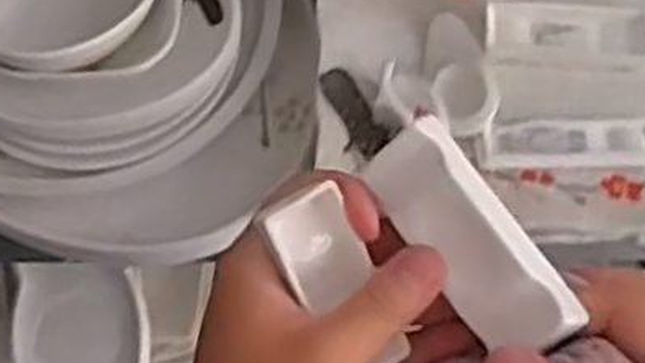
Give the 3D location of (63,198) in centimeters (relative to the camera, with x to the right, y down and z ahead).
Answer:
(-15.4, 1.0, 64.8)

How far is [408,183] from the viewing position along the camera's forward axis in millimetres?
412

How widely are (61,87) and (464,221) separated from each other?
0.305 meters

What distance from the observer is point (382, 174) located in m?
0.419

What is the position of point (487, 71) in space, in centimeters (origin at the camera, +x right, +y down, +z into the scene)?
(9.5, -6.4, 63.2)

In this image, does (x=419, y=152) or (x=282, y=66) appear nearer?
(x=419, y=152)

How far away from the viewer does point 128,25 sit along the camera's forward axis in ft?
1.983

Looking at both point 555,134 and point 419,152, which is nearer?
point 419,152

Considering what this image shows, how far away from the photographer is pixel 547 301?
386 mm

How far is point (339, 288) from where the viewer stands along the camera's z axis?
41.4 centimetres

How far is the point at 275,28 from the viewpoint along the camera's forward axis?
66.9cm

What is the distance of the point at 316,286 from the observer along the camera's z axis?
1.367 feet

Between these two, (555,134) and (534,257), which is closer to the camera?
(534,257)

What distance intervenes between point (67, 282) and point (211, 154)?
25.1 cm

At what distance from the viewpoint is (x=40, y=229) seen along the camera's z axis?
2.100 ft

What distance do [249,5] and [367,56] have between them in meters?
0.088

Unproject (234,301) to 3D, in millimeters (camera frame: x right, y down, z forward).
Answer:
(-32, 44, 400)

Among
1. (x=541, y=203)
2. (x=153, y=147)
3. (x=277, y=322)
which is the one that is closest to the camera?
(x=277, y=322)

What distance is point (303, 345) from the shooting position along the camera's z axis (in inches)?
15.19

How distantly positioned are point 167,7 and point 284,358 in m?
0.290

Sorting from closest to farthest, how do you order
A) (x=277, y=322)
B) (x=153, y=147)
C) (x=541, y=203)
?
(x=277, y=322) < (x=541, y=203) < (x=153, y=147)

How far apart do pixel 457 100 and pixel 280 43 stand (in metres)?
0.126

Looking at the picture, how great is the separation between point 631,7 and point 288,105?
214 mm
